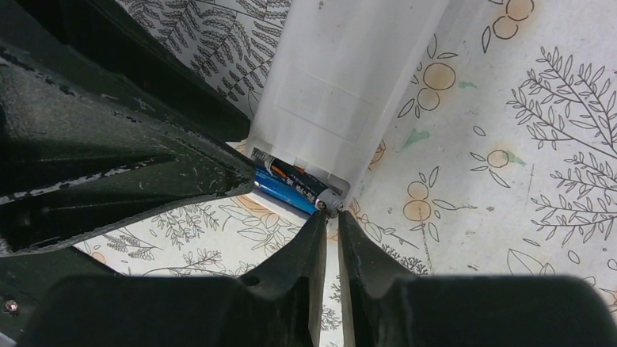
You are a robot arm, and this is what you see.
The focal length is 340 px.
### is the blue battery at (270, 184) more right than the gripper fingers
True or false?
false

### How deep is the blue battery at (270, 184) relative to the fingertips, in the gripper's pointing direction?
about 2 centimeters

